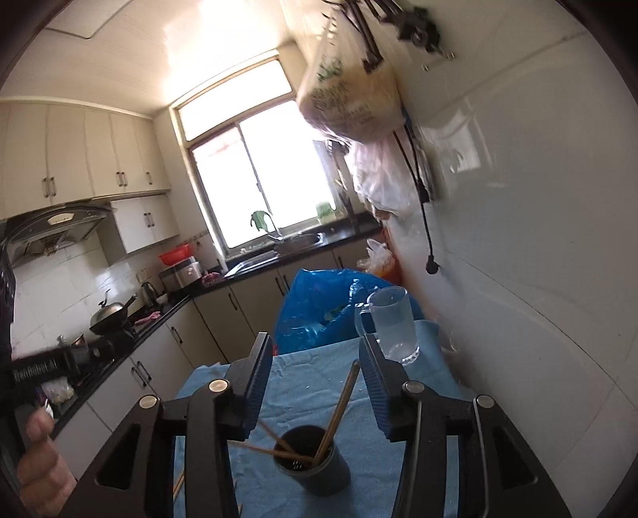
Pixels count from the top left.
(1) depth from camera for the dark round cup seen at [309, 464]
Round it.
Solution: 25 centimeters
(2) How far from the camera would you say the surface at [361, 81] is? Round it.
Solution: 37 centimeters
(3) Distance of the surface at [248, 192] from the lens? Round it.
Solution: 205 centimeters
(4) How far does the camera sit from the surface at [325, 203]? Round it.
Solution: 201 centimeters
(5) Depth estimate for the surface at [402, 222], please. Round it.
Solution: 90 centimeters
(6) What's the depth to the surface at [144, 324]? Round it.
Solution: 129 centimeters
